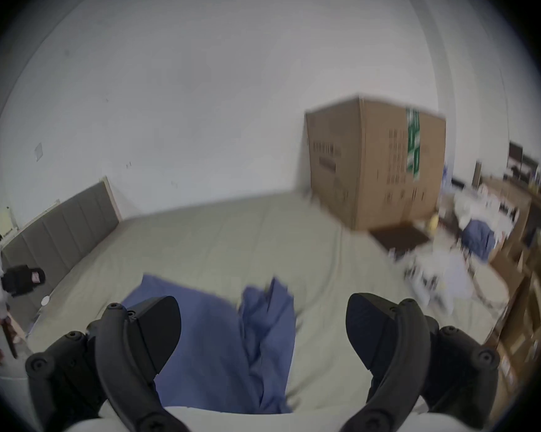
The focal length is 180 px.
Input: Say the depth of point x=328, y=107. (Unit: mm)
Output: Judging by eye, point x=328, y=107 is 679 mm from the camera.
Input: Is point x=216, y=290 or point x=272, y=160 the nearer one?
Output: From the camera's viewpoint, the closer of point x=216, y=290 and point x=272, y=160 is point x=216, y=290.
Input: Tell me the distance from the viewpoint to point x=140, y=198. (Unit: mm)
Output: Seen from the camera, point x=140, y=198 lies at a depth of 1085 mm.
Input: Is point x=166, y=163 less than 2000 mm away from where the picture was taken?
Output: Yes.
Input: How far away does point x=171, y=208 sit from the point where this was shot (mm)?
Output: Looking through the camera, point x=171, y=208 is about 1161 mm away.
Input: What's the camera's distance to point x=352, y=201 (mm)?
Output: From the lens, point x=352, y=201 is about 644 mm away.
